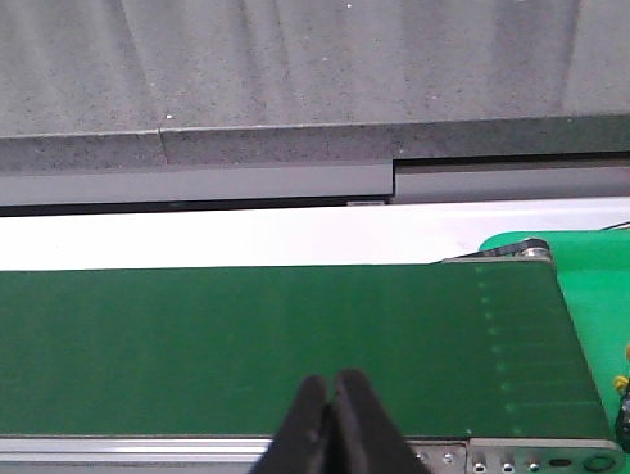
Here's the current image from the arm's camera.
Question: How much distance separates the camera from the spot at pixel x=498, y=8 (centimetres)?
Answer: 81 cm

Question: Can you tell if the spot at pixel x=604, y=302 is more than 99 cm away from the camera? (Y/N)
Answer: N

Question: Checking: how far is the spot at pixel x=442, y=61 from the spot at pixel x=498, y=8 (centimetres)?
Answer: 19 cm

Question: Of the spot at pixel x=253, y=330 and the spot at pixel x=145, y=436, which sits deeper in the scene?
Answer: The spot at pixel x=253, y=330

